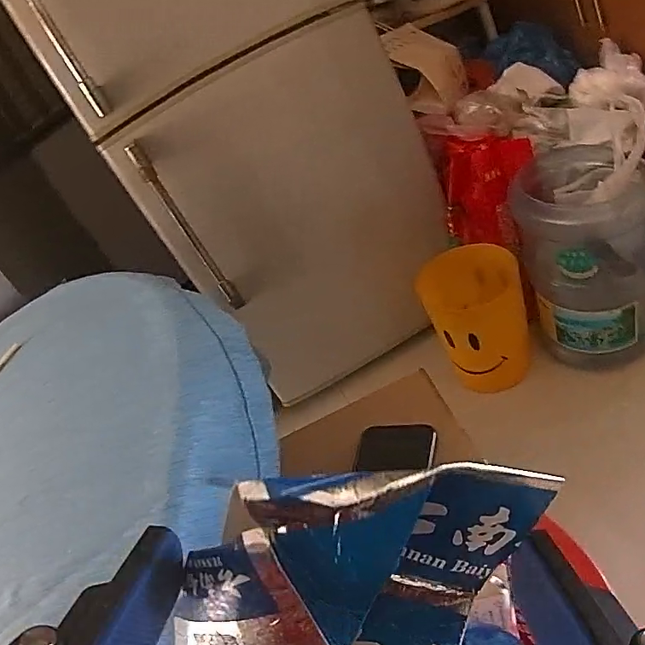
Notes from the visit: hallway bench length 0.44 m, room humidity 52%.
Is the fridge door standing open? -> No, it's closed.
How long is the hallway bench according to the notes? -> 0.44 m
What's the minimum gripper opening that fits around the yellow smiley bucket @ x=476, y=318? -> 6.8 inches
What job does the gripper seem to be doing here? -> Picking up or moving crumpled packaging, perhaps to throw it away.
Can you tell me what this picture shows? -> A gripper holds crumpled blue packaging in a room with a fridge, a rounded light blue surface, a smiley-faced bucket, a large clear plastic container and a pile of bags.
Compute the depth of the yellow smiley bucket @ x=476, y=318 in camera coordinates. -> 33.8 inches
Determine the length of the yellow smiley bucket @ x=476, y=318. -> 11.3 inches
